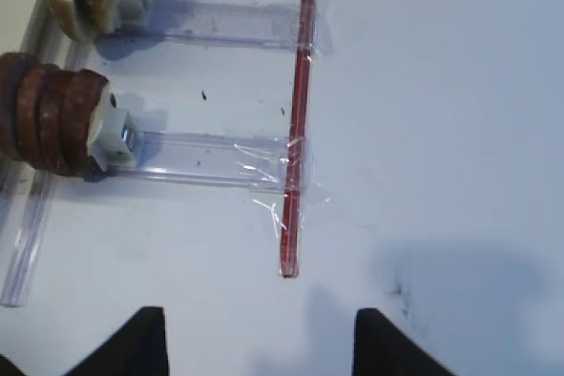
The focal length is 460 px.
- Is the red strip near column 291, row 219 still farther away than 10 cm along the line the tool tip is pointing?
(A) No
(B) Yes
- B
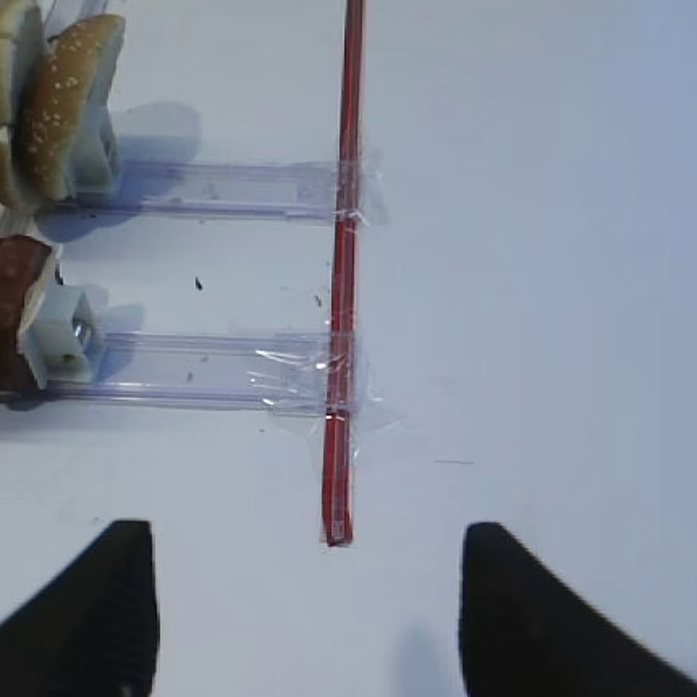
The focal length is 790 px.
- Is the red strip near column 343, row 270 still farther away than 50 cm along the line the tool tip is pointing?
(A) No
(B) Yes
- A
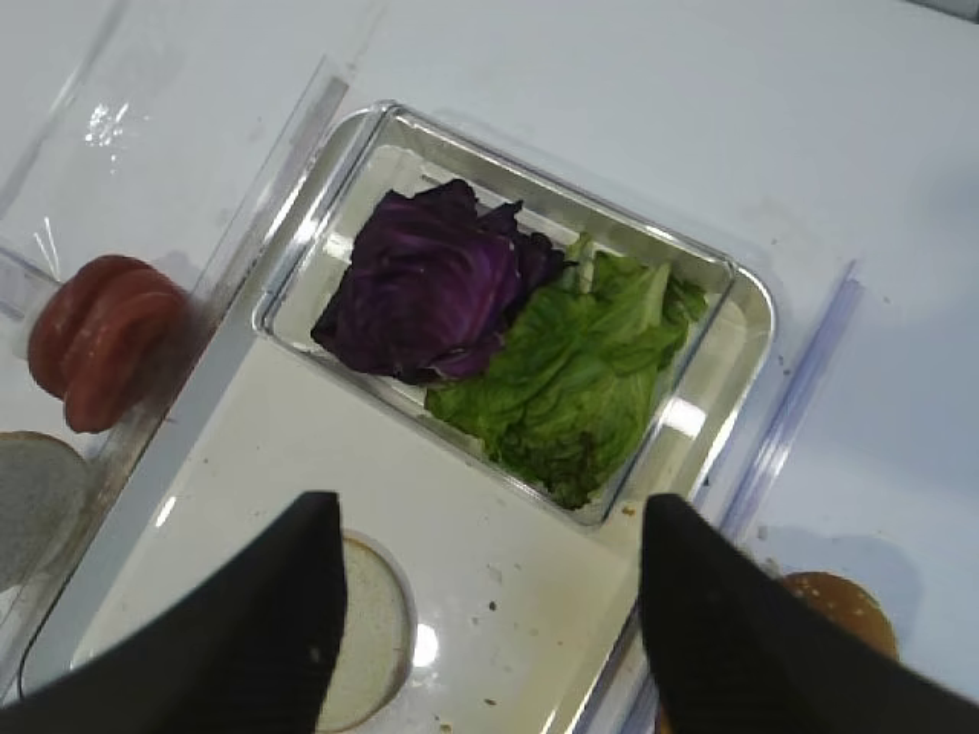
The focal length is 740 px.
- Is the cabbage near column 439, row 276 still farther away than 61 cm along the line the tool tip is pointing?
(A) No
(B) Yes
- A
